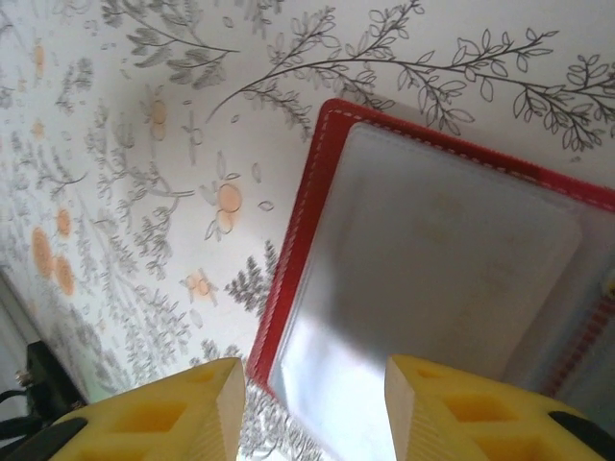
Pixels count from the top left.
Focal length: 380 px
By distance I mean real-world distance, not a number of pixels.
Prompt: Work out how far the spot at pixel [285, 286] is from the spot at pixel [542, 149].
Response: 8.3 centimeters

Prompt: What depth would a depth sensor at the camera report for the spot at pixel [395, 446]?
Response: 8.6 centimeters

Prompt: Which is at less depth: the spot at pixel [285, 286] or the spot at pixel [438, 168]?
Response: the spot at pixel [438, 168]

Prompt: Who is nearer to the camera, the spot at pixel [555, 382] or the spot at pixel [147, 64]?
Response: the spot at pixel [555, 382]

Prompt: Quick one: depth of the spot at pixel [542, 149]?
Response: 8.1 centimeters

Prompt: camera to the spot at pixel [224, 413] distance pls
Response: 7.5 centimeters

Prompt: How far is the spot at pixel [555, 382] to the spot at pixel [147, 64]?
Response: 18.7 centimeters

